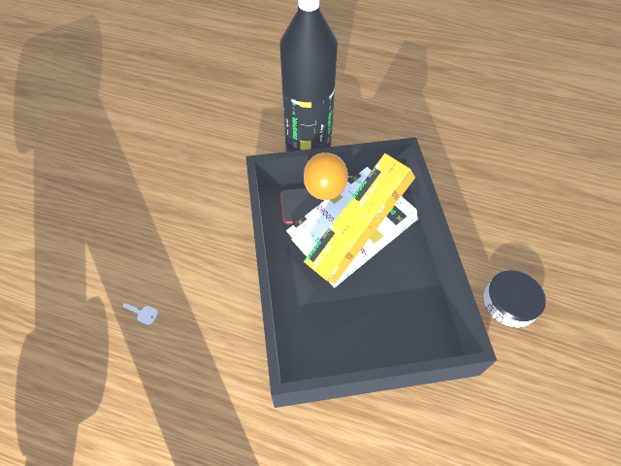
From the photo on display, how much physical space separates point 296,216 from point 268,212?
5.3cm

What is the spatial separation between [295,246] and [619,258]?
0.543m

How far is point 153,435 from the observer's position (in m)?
0.645

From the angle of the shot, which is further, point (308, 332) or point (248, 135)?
point (248, 135)

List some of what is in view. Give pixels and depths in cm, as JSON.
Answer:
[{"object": "bottle", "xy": [308, 79], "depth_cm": 72.4}, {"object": "box", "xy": [360, 218], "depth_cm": 68.0}]

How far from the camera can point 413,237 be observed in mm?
809

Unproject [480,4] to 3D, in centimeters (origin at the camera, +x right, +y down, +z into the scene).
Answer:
(41.9, -56.3, 116.7)

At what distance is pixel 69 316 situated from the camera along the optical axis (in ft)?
2.408

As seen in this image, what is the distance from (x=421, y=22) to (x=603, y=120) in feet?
1.503

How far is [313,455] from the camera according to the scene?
633mm

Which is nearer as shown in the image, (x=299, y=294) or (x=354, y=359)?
(x=354, y=359)

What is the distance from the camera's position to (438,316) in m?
0.735

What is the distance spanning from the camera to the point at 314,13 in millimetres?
665

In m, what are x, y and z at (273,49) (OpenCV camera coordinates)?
(-0.085, -0.416, 1.073)

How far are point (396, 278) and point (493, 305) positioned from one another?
15.1cm

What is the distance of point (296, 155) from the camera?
0.809 m

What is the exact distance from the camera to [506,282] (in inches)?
28.76
